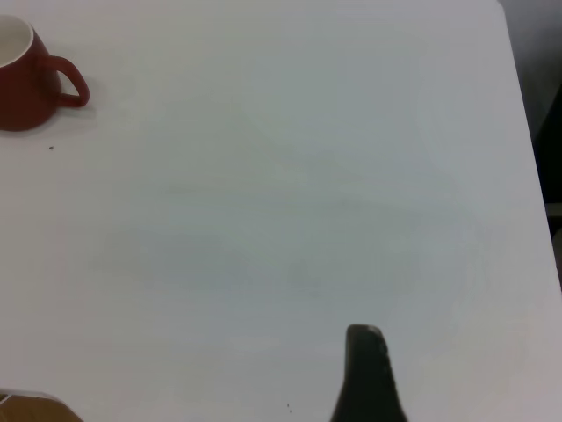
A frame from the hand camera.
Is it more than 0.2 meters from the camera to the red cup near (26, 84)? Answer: Yes.
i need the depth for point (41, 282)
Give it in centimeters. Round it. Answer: Roughly 48 centimeters.
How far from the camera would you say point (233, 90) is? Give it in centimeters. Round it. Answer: Roughly 59 centimeters.
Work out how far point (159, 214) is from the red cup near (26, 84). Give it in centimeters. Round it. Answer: Roughly 17 centimeters.
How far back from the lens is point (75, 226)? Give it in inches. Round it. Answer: Roughly 20 inches.
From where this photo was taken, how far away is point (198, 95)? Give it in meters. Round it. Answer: Roughly 0.59 meters.
